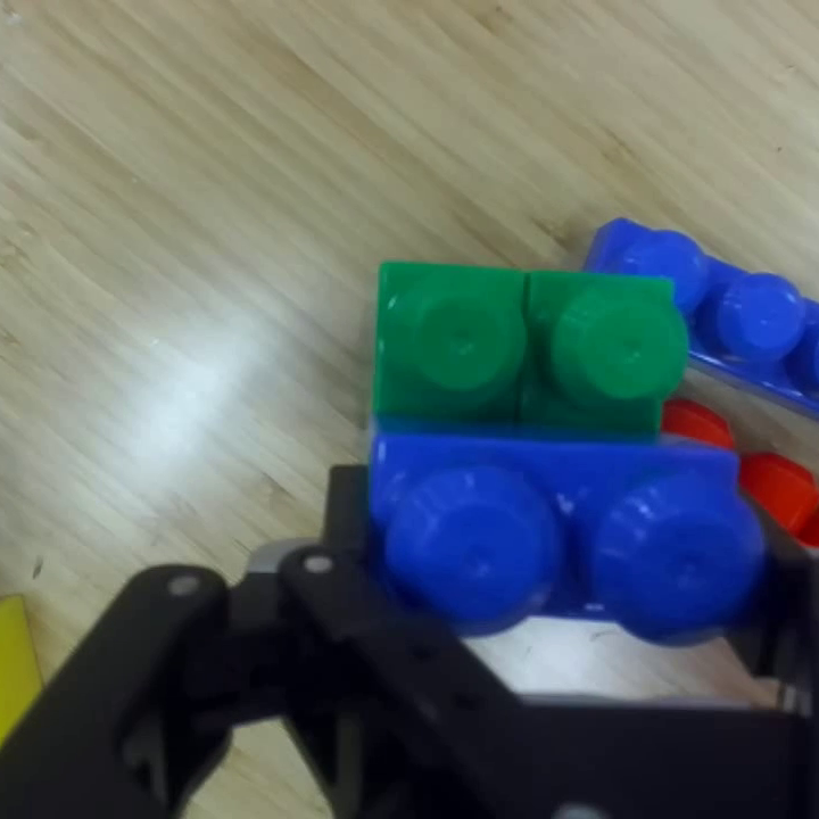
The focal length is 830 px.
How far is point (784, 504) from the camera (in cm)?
25.8
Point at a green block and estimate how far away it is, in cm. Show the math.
Pixel: (606, 325)
Opposite edges: (529, 348), (686, 359)
Size in pixels = sqrt((686 - 529)**2 + (359 - 348)**2) = 157 px
True size ~ 3.0 cm
Distance = focal length * true size / size in pixels = 830 * 3.0 / 157 = 15.9 cm
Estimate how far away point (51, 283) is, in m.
0.27
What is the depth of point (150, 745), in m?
0.09
